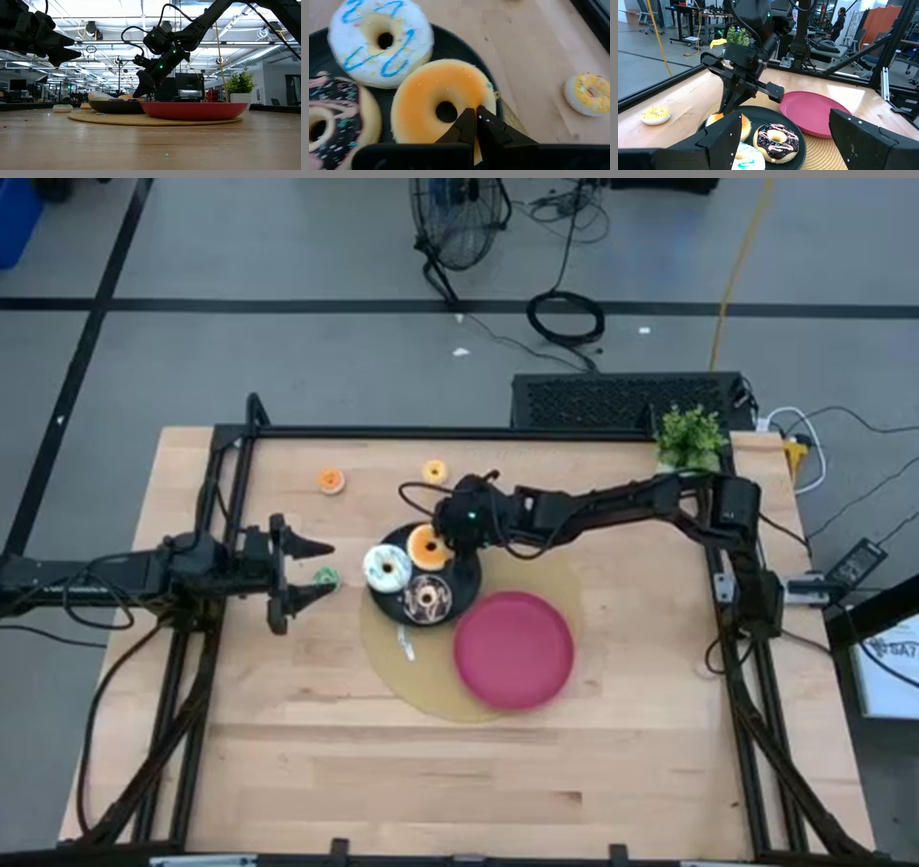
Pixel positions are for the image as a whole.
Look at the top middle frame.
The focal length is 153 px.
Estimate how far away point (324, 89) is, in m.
0.11
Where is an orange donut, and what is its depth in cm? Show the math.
Location: (426, 102)
Opposite edges: (391, 121), (486, 77)
Size in the image = sqrt((486 - 391)**2 + (121 - 77)**2) = 105 px
Real size ~ 7.5 cm
Distance = focal length * real size / size in the image = 153 * 7.5 / 105 = 10.9 cm
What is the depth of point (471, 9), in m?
0.22
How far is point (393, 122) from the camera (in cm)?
10.5
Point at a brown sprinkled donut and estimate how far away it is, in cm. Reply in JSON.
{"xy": [335, 118], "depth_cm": 10.3}
